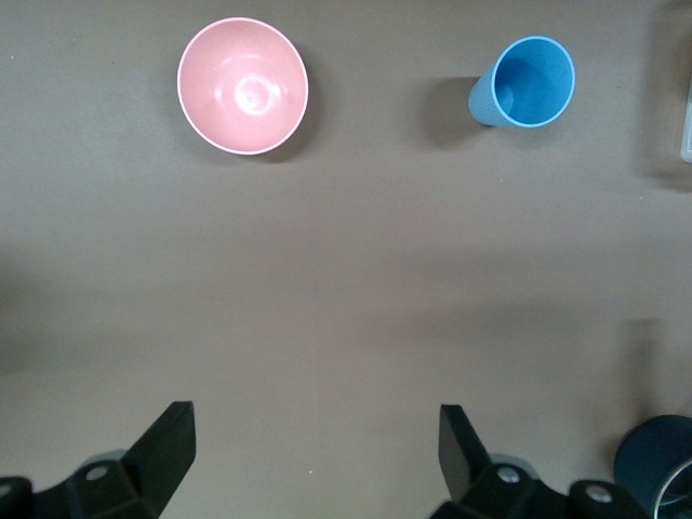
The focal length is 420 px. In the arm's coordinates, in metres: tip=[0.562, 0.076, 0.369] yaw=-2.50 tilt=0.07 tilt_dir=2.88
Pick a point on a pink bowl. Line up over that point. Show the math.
Pink bowl: at (241, 70)
Going straight down, the gripper lands at: (324, 257)
Gap right in the image ≈ -0.088 m
Gap up in the image ≈ 0.219 m
Image right, in the arm's axes = (cos(yaw), sin(yaw)) = (cos(-2.50), sin(-2.50)) = (-0.801, -0.598)
Image up, in the arm's axes = (-sin(yaw), cos(yaw)) = (0.598, -0.801)
Move = gap right × image right + gap up × image up = -0.088 × (-0.801, -0.598) + 0.219 × (0.598, -0.801) = (0.201, -0.123) m
New position = tip + move = (0.562, 0.076) + (0.201, -0.123) = (0.763, -0.047) m
Distance to move = √(0.201² + (-0.123)²) = 0.236 m
Lined up to begin with (within 0.02 m)? 0.236 ≥ 0.02, so no
